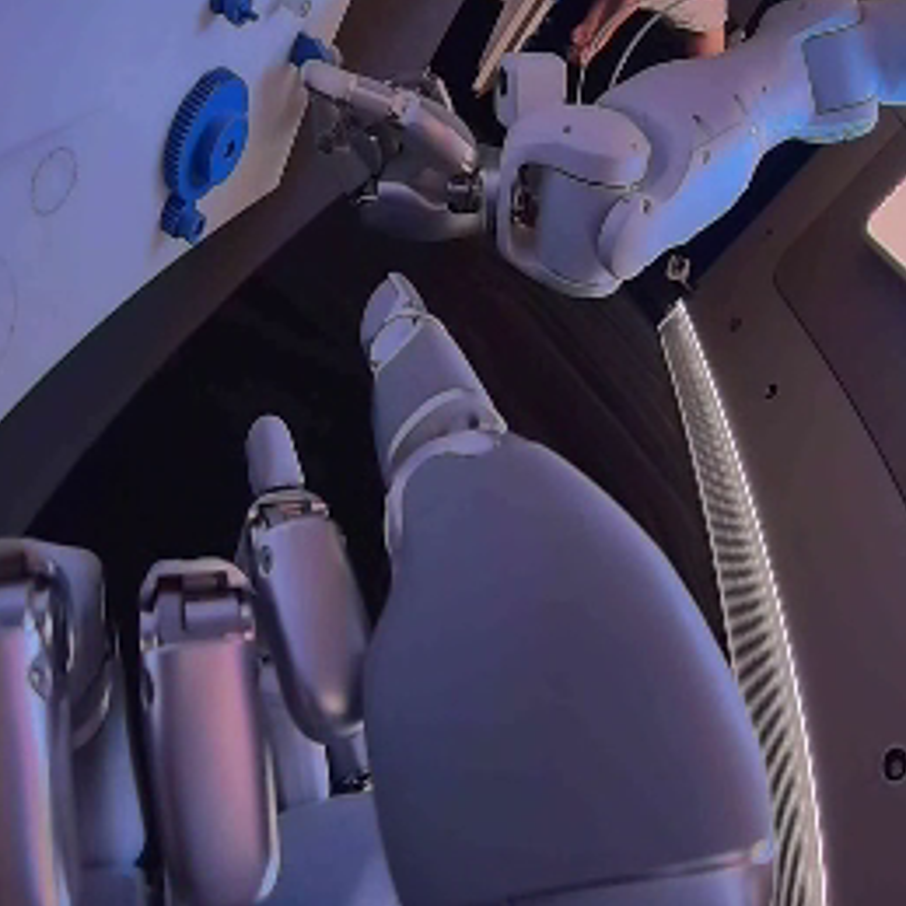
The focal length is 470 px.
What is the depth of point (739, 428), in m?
1.806
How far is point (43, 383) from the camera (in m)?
0.211
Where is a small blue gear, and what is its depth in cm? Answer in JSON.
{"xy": [208, 131], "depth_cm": 19.9}
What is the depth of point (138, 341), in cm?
30.5
